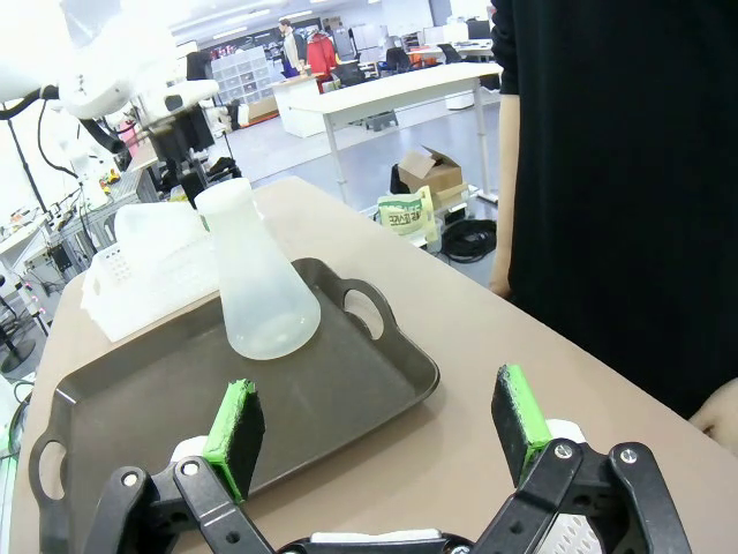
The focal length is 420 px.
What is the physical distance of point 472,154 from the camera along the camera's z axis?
3.47 m

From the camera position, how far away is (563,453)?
86 mm

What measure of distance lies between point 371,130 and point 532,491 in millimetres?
5137

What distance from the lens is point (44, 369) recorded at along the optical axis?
0.50 meters

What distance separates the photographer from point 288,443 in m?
0.32

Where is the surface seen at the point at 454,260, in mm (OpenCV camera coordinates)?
(439, -129, 2124)

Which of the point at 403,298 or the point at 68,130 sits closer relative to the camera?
the point at 403,298

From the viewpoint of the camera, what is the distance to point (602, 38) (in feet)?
0.88

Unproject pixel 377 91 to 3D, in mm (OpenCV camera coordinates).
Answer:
(38, -971, 1945)

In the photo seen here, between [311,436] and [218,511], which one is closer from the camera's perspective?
[218,511]

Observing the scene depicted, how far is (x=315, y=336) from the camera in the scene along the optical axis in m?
0.42

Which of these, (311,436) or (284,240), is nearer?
(311,436)

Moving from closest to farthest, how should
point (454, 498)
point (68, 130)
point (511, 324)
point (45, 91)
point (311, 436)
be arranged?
point (454, 498)
point (311, 436)
point (511, 324)
point (45, 91)
point (68, 130)

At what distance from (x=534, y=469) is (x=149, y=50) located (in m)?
0.60

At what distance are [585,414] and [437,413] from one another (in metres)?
0.12

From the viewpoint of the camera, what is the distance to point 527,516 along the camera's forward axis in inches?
2.73

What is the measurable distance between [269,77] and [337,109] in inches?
190.66

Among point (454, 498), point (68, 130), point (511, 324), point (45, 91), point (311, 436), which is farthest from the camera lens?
point (68, 130)

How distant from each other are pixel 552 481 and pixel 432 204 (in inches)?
88.05

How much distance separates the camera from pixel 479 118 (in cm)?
239.3

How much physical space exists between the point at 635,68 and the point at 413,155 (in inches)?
88.87

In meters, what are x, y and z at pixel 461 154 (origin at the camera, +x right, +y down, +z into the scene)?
(0.817, -1.167, 3.533)

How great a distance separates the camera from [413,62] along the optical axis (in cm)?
613.6
